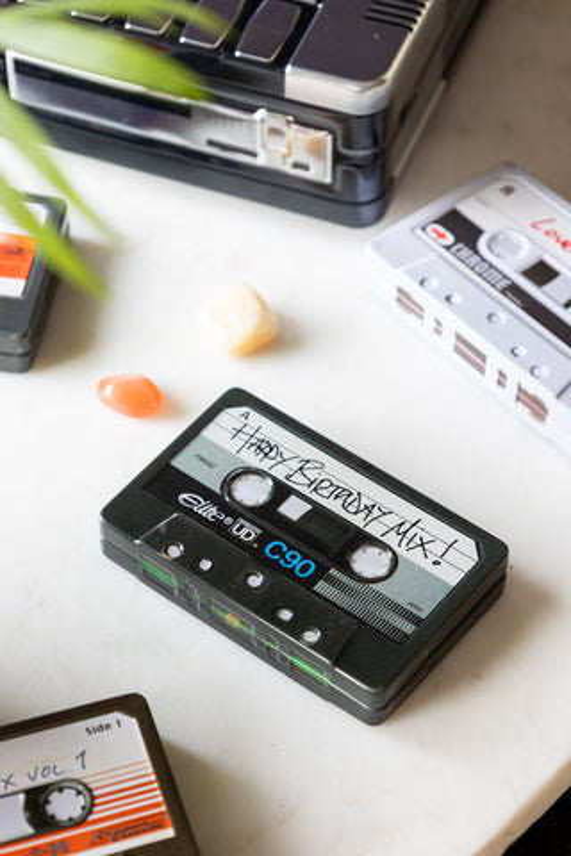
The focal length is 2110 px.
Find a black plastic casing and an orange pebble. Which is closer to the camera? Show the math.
Black plastic casing: pixel (345, 639), depth ≈ 57.4 cm
Orange pebble: pixel (129, 395), depth ≈ 63.9 cm
Comparison: 57.4 < 63.9
Answer: black plastic casing
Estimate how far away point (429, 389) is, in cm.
65.1
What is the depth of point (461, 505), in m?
0.623
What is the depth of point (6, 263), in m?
0.653
